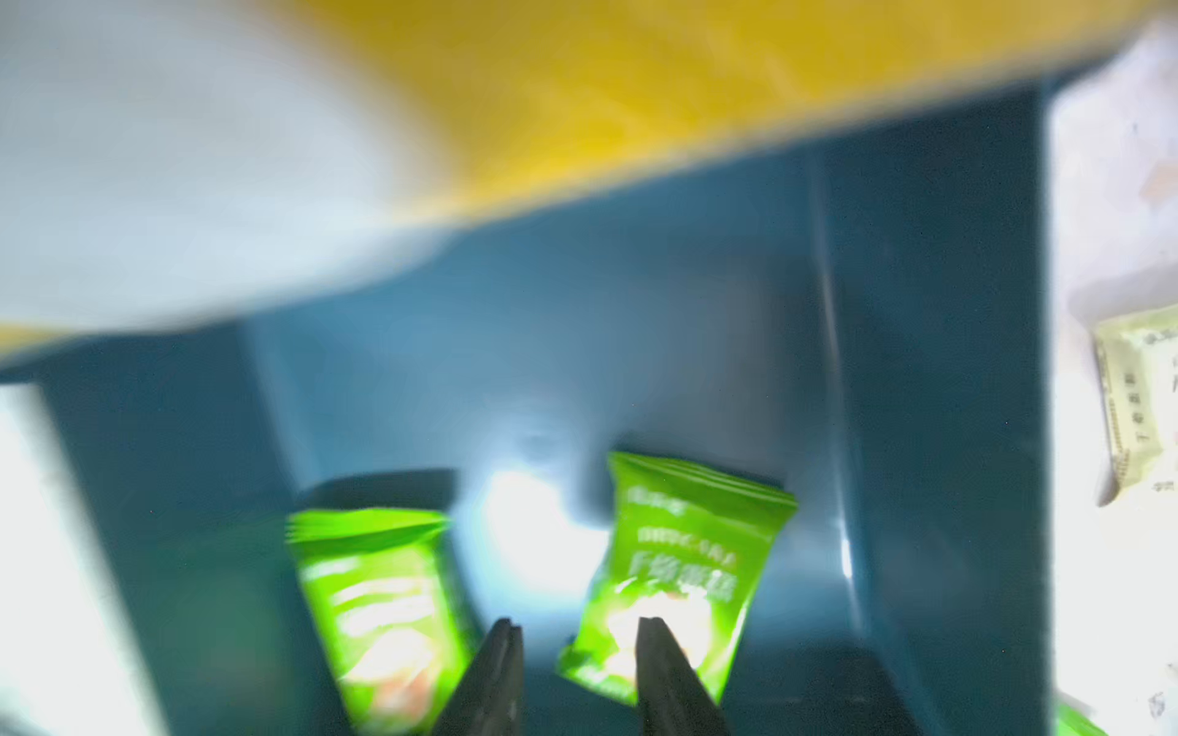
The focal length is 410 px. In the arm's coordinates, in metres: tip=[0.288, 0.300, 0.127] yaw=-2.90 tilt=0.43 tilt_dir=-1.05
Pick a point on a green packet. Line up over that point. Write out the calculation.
Green packet: pixel (370, 555)
Going straight down, the gripper lands at: (611, 557)
Gap right in the image ≈ -0.082 m
Gap up in the image ≈ -0.007 m
Image right, in the arm's axes = (cos(yaw), sin(yaw)) = (cos(-2.90), sin(-2.90)) = (-0.971, -0.239)
Image up, in the arm's axes = (-sin(yaw), cos(yaw)) = (0.239, -0.971)
Move = gap right · image right + gap up · image up = -0.082 · (-0.971, -0.239) + (-0.007) · (0.239, -0.971) = (0.078, 0.026) m
Target = tip + move = (0.288, 0.300) + (0.078, 0.026) = (0.366, 0.326) m
Length of the move = √(0.078² + 0.026²) = 0.082 m
Lined up before moving (within 0.02 m)? 0.082 ≥ 0.02, so no
